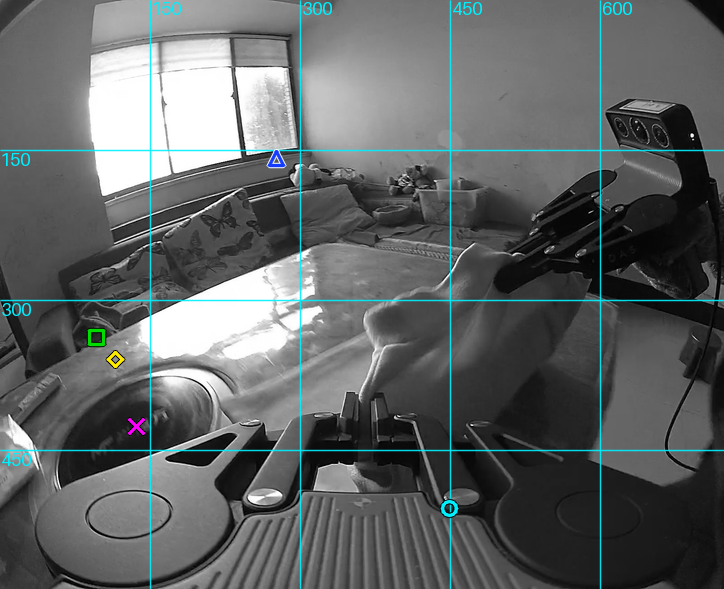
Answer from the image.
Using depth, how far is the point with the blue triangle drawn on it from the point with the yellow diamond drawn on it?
282.8 cm.

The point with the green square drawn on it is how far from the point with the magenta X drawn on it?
116.0 cm.

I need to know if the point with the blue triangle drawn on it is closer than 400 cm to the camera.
Yes.

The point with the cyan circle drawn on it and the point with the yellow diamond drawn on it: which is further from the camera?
The point with the yellow diamond drawn on it.

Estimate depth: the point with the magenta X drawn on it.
29.7 cm.

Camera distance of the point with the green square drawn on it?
107.2 cm.

